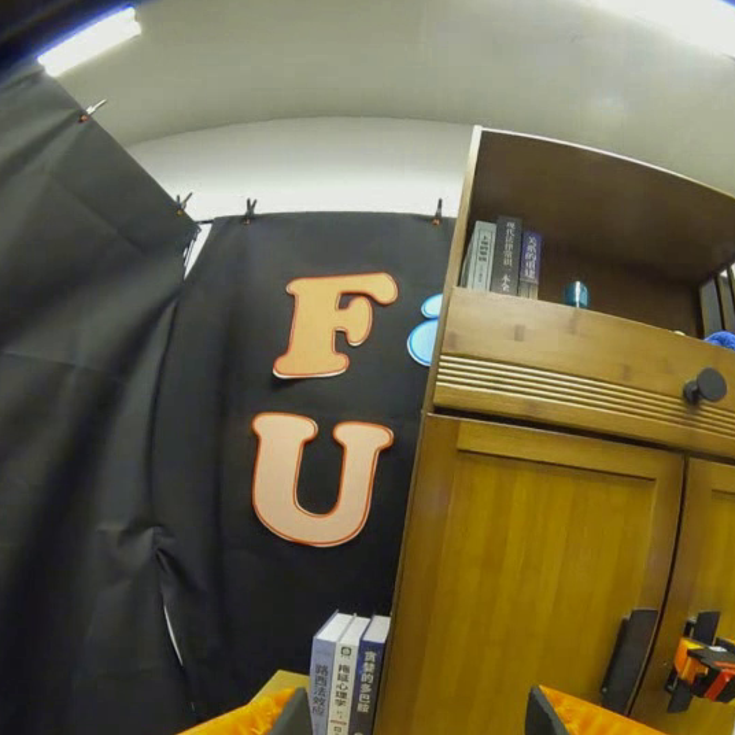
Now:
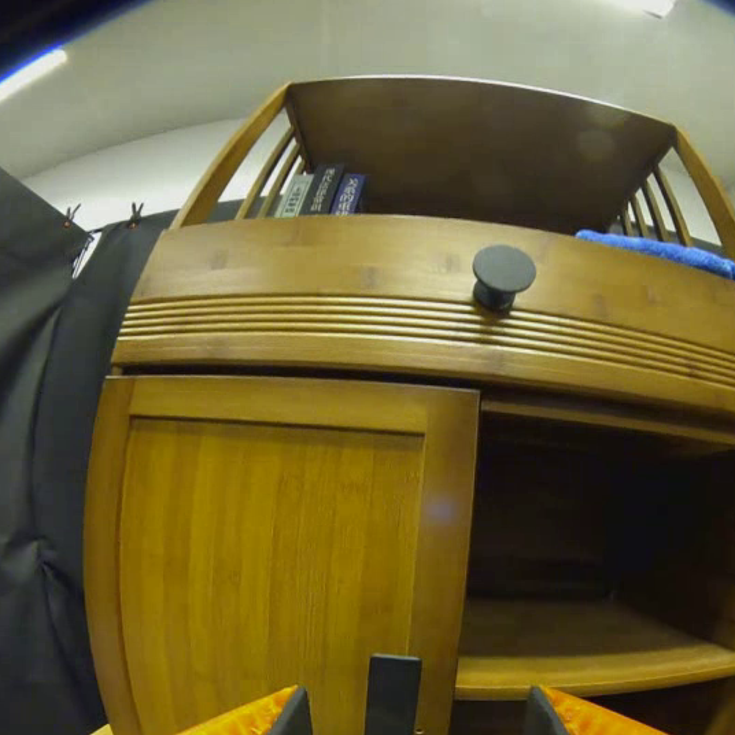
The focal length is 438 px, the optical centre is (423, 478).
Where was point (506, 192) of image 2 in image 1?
[633, 252]
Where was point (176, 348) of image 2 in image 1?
[495, 402]
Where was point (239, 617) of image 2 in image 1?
[529, 603]
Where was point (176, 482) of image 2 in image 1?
[490, 506]
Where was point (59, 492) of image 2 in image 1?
[177, 486]
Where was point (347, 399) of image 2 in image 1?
[615, 455]
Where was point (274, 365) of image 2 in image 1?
[568, 426]
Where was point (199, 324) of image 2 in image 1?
[512, 385]
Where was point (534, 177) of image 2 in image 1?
[660, 245]
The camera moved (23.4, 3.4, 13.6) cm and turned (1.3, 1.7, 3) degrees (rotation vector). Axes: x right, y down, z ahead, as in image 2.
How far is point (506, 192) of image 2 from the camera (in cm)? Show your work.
Match in image 1: (633, 252)
Lens distortion: too large to triangulate
Estimated depth ≈ 59.5 cm
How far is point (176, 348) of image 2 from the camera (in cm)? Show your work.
Match in image 1: (495, 402)
Lens distortion: too large to triangulate
Estimated depth ≈ 28.1 cm
